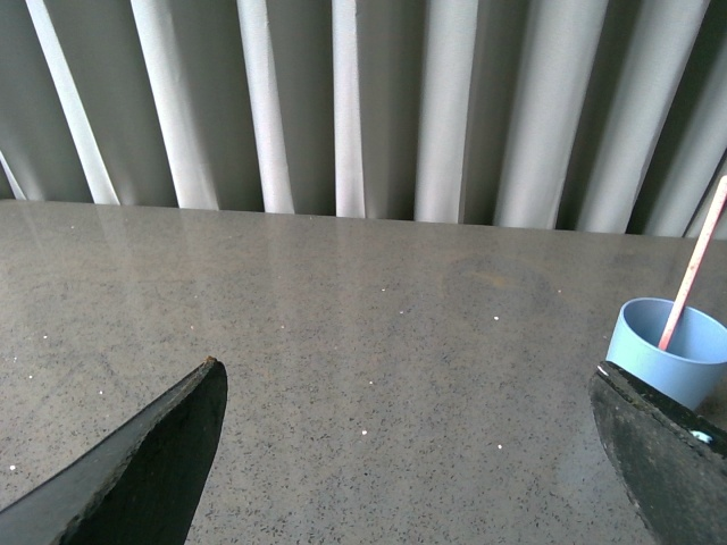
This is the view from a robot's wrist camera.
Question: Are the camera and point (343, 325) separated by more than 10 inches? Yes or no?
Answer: Yes.

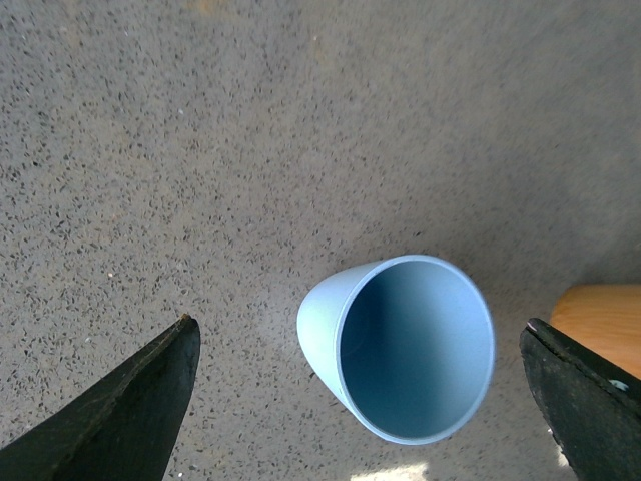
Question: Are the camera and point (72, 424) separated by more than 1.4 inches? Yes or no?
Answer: Yes.

